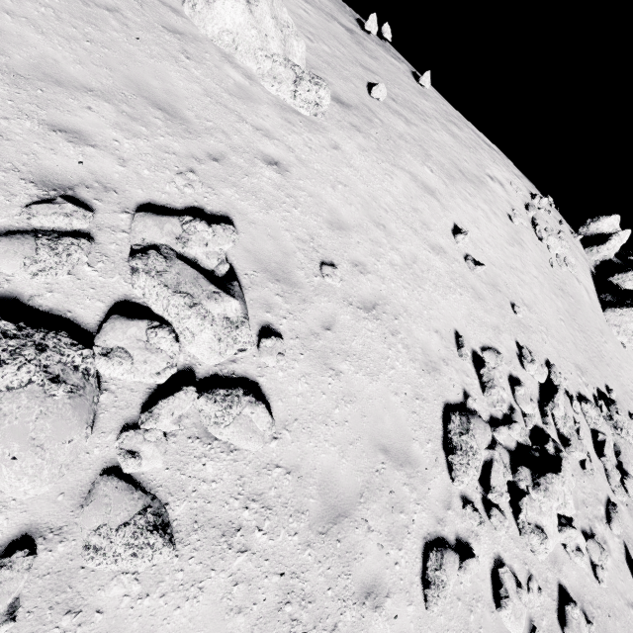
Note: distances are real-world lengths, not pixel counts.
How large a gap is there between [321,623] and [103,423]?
12.1ft

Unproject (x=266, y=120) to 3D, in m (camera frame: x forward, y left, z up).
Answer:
(8.22, 1.30, 5.10)

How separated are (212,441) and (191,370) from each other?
3.31ft

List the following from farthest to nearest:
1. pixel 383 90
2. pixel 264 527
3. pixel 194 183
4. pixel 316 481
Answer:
pixel 383 90 → pixel 194 183 → pixel 316 481 → pixel 264 527

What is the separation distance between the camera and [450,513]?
239 inches

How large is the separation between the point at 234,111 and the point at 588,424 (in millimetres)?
15460

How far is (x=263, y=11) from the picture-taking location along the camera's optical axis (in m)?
9.05

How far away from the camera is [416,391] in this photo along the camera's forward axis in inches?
276

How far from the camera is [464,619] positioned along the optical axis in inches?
208

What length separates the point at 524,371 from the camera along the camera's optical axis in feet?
34.1

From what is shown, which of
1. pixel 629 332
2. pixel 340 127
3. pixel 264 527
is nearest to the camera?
pixel 264 527

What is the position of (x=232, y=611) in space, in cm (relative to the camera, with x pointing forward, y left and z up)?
(357, 94, -333)

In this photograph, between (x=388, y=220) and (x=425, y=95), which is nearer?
(x=388, y=220)

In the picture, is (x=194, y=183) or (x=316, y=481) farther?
(x=194, y=183)

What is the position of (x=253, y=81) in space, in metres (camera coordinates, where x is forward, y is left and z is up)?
(8.71, 1.73, 6.47)

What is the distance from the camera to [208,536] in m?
3.74

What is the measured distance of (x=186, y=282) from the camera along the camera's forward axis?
446 centimetres

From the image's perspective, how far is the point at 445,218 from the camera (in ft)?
38.5

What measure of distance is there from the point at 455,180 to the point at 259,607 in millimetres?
15305

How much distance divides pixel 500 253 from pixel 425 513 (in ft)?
37.6

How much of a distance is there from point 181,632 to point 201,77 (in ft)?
32.6

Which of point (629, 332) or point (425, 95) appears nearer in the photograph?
point (425, 95)

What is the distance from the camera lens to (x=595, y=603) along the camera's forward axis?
770 cm
